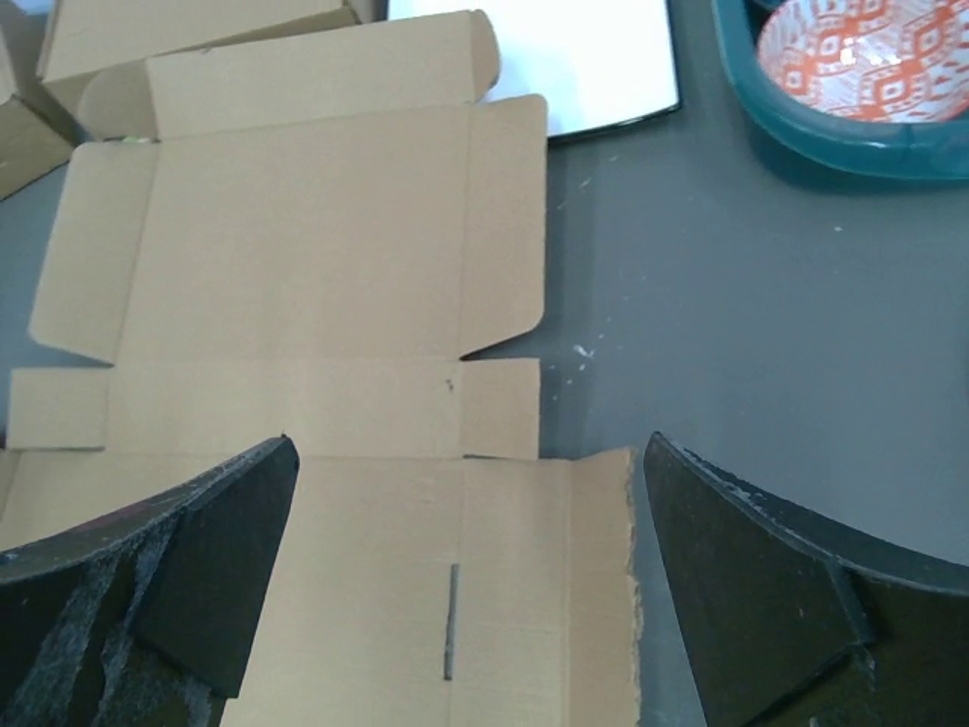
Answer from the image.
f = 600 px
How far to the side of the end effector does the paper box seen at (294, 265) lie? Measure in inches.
Best guess: 5.1 inches to the left.
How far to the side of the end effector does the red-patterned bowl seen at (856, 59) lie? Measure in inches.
Best guess: 9.3 inches to the right.
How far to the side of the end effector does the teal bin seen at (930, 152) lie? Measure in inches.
Best guess: 8.5 inches to the right.
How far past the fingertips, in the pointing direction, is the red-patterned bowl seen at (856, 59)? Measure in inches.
11.8 inches in the pointing direction.
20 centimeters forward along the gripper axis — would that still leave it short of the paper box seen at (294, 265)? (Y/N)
Y
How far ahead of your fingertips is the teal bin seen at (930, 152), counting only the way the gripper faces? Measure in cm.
17.5 centimeters forward.
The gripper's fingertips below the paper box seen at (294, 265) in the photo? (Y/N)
Y.
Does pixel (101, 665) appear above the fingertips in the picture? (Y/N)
N.
